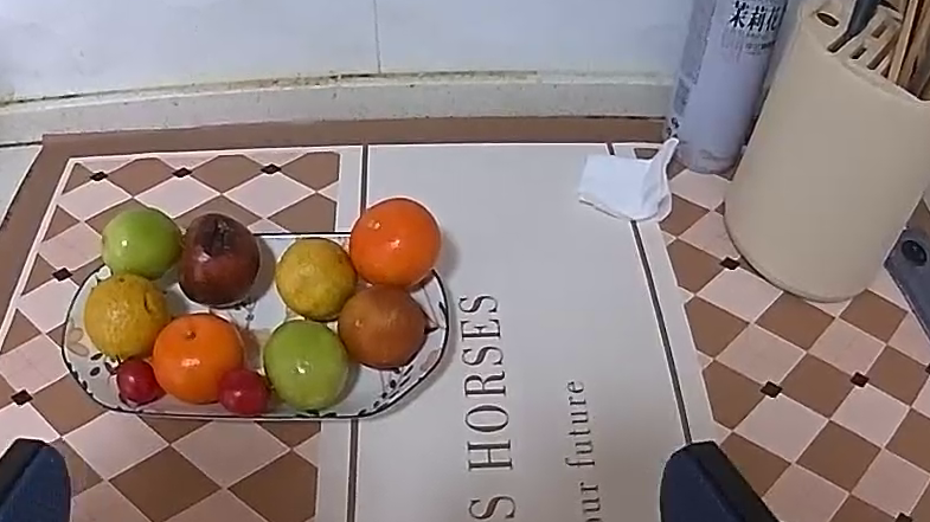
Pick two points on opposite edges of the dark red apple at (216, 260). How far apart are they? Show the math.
Actual size ≈ 5.6 cm
Edges: (182, 253), (259, 269)
Size in pixels = √((259 − 182)² + (269 − 253)²) = 79 px
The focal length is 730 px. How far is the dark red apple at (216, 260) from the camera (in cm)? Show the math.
Depth = focal length × actual size / size in pixels = 730 × 5.6 / 79 = 51.7 cm
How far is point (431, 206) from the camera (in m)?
0.610
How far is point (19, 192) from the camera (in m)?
0.657
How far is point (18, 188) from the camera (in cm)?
65.9
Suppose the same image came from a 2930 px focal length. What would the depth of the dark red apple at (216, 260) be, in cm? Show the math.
Depth = focal length × actual size / size in pixels = 2930 × 5.6 / 79 = 207.7 cm
